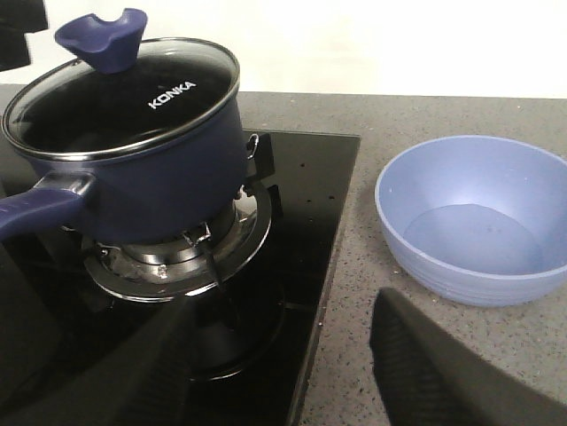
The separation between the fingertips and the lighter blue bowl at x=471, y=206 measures 30.3 centimetres.
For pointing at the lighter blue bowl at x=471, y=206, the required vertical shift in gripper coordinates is down.
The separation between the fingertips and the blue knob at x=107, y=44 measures 24.3 centimetres.
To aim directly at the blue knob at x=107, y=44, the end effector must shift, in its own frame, up.
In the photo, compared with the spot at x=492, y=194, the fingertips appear lower.
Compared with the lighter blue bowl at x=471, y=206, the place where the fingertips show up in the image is lower.
